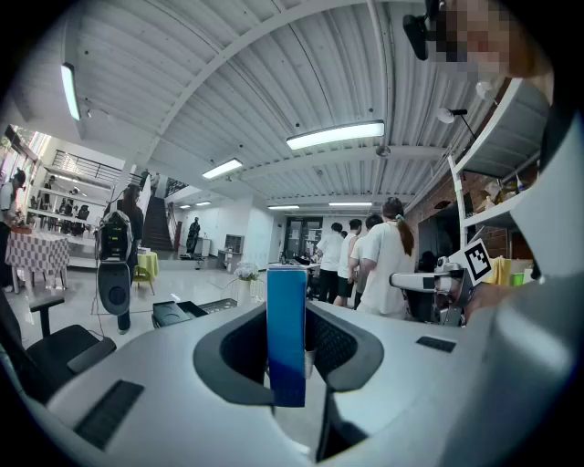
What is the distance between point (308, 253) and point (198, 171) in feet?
12.103

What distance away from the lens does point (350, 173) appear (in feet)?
9.053

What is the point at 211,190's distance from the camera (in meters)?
4.004

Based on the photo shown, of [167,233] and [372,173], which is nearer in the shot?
[372,173]

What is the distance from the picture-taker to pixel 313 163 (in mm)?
2322

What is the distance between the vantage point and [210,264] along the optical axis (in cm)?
416.0

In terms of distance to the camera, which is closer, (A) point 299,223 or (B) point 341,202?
(B) point 341,202

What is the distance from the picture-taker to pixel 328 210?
459.3cm

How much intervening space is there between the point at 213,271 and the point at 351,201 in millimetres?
4733

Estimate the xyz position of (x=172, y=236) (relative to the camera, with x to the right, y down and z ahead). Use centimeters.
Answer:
(-477.7, 15.3, 464.3)

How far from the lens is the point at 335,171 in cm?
278.5

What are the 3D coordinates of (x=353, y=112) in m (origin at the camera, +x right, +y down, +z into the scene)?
(0.782, -1.480, 1.278)

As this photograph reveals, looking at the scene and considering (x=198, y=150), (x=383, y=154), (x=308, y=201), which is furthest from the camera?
(x=308, y=201)

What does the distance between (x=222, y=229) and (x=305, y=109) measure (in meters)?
4.620

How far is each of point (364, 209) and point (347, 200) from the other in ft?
3.467

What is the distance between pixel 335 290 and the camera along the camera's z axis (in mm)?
2219

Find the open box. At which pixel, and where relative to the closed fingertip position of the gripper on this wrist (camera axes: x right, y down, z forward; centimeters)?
(183,312), offset (-56.6, 36.6, 44.9)

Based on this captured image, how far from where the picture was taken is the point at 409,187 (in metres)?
2.741
